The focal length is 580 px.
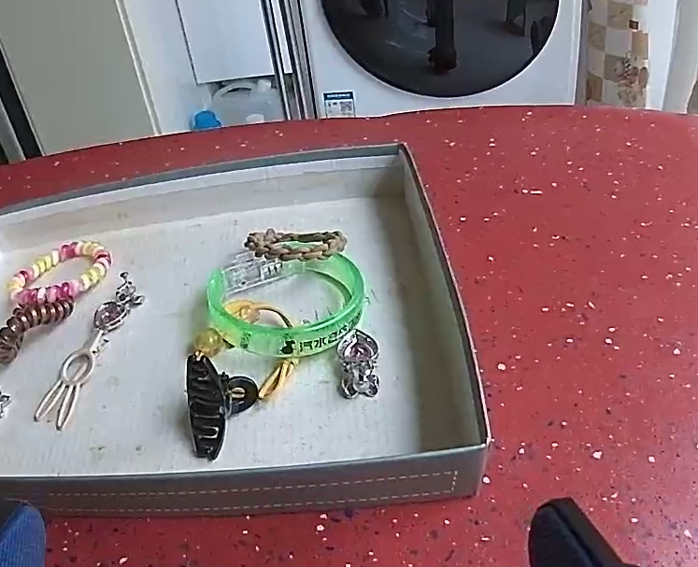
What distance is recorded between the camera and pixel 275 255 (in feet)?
0.974

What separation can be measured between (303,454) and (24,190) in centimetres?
37.2

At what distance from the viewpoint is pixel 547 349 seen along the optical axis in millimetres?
260

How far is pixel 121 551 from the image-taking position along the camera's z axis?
0.196 meters

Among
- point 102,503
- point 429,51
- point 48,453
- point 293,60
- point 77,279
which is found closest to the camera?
point 102,503

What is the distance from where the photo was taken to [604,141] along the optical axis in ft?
1.324

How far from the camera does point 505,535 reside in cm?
19.4

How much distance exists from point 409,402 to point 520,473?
0.056 meters

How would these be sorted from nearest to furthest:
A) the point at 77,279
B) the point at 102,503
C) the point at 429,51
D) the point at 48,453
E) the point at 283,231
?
1. the point at 102,503
2. the point at 48,453
3. the point at 77,279
4. the point at 283,231
5. the point at 429,51

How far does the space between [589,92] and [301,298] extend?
4.063 ft

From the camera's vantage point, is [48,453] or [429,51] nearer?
[48,453]

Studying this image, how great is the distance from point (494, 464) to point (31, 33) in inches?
40.55

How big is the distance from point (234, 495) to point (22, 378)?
15.1cm

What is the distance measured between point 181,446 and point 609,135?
38.0 centimetres

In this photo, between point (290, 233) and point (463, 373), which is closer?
point (463, 373)

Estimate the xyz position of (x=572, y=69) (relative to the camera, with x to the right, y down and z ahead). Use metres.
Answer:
(0.511, -0.489, 1.173)

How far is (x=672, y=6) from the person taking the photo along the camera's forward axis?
1154 millimetres

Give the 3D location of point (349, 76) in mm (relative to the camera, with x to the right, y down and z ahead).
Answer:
(10, -456, 1209)

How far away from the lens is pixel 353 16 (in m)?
1.116

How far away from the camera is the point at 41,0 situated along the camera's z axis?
0.809 metres

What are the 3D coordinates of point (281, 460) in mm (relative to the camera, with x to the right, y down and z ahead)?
(-26, 71, 223)

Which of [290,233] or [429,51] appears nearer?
[290,233]

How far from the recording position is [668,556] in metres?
0.178
